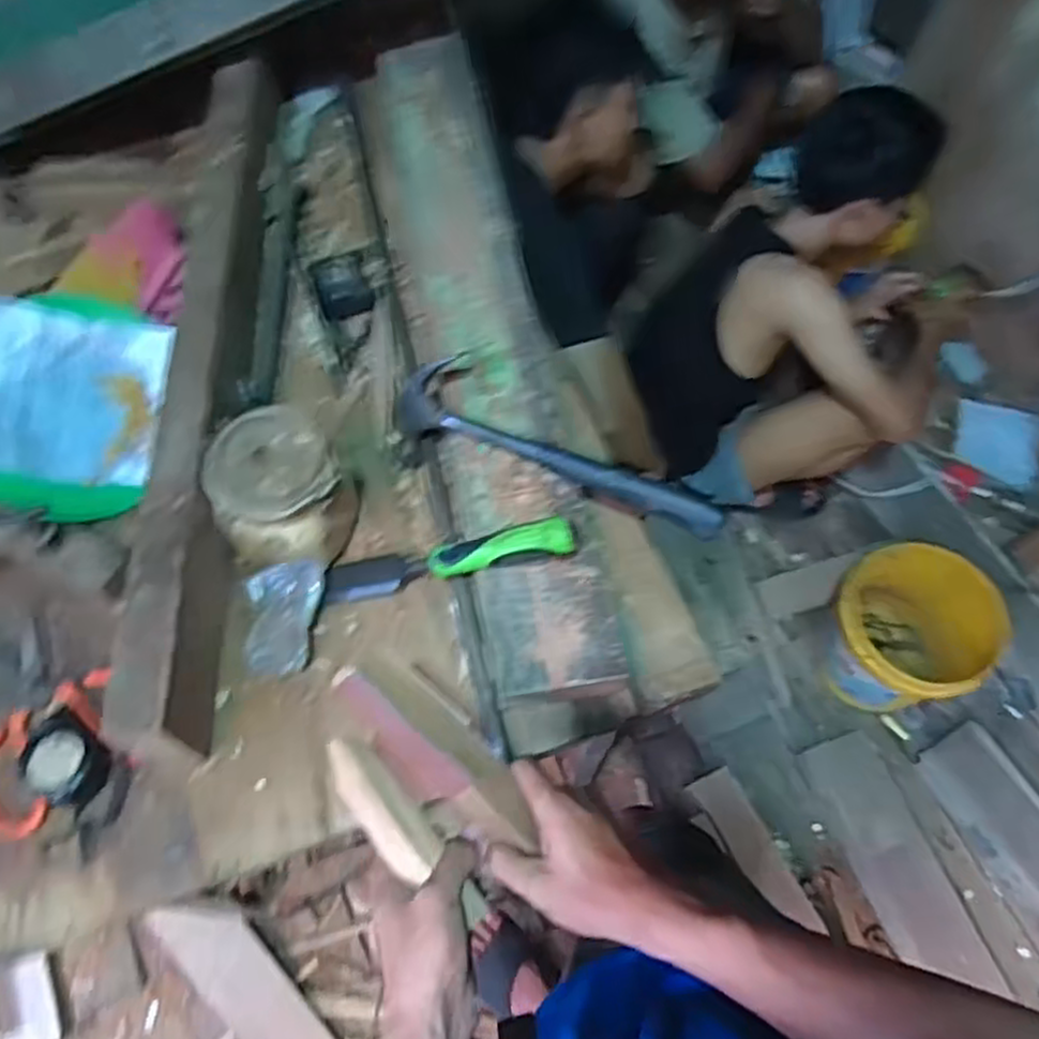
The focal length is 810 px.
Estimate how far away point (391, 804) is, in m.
0.52
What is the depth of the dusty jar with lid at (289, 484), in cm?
70.2
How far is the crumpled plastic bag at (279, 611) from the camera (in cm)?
70.3
